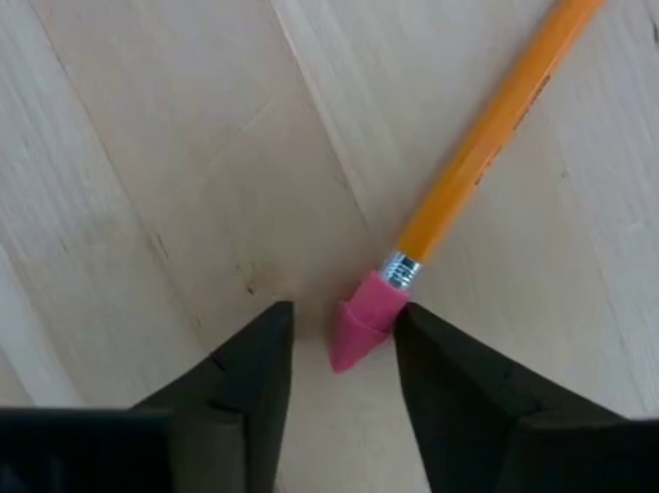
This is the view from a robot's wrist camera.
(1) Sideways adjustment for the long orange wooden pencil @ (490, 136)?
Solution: I'd say 2.7 centimeters right.
